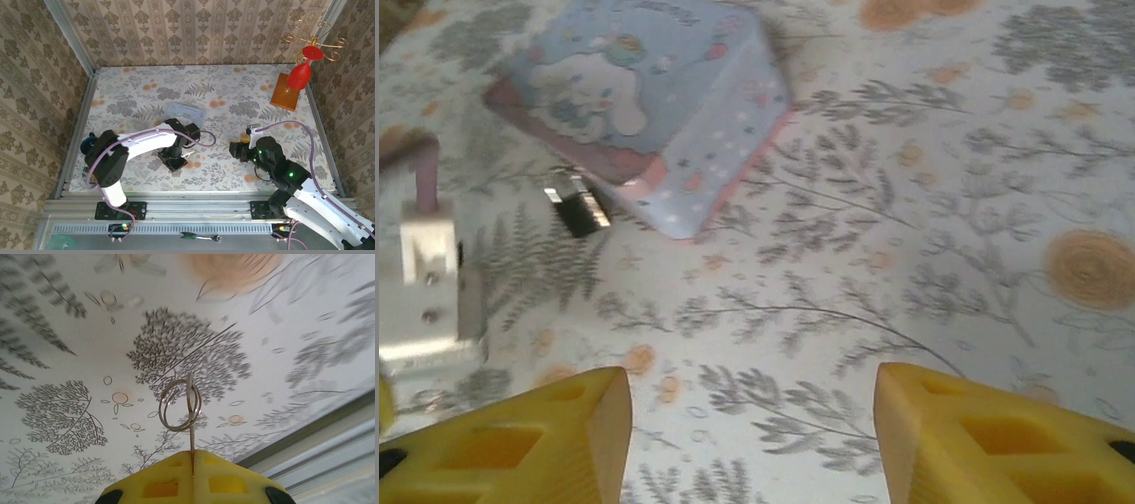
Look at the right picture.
In the photo, the silvery shackle at (x=557, y=196) is found to the left of the gripper.
The pastel cartoon tin box at (x=651, y=104) lies ahead of the gripper tips, along the gripper axis, by 212 mm.
The remaining forward travel before the fingers are even with the silvery shackle at (x=557, y=196) is 240 mm.
Lining my fingers up with the pastel cartoon tin box at (x=651, y=104) takes a sideways move of 53 mm left.
